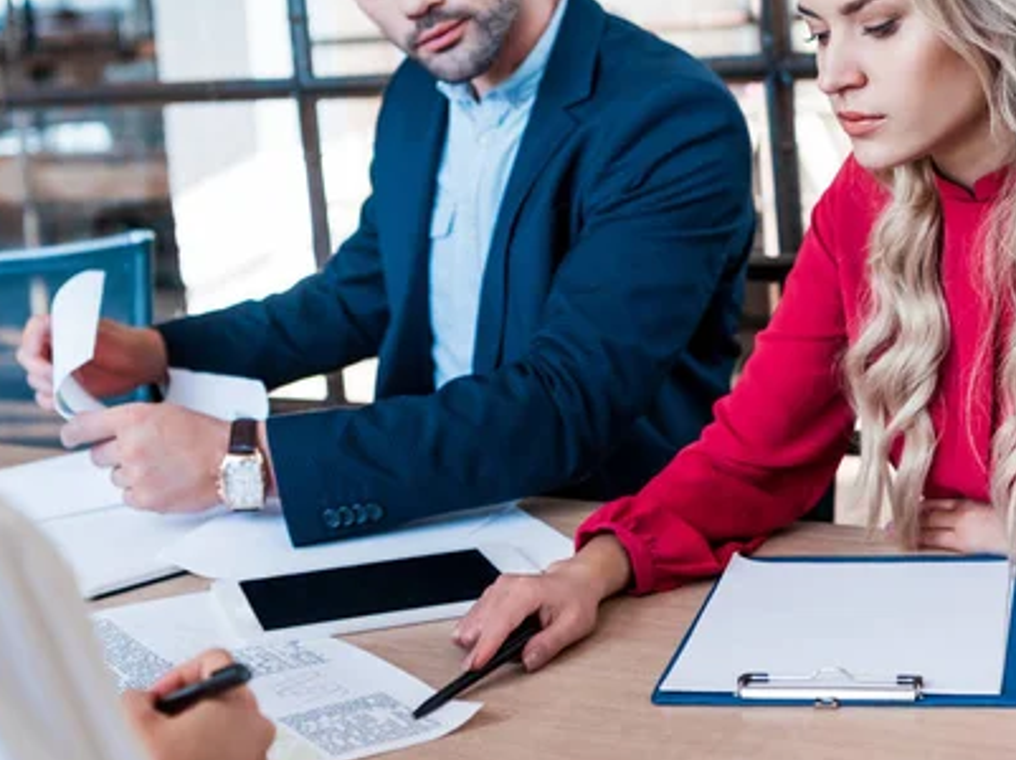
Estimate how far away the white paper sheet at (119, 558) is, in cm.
181.5
